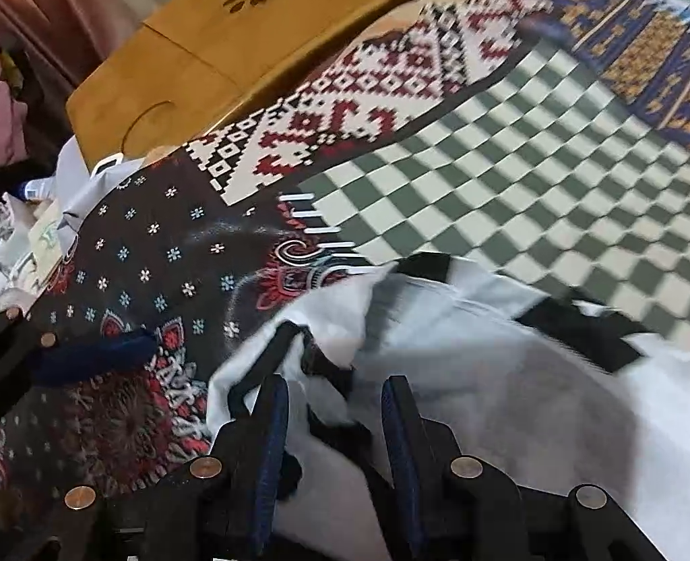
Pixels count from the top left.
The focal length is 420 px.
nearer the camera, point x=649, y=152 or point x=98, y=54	point x=649, y=152
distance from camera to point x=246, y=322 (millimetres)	161
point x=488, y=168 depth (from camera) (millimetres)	196
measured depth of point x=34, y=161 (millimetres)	846
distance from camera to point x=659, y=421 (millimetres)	85
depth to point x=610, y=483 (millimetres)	82
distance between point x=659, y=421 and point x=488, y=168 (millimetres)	147
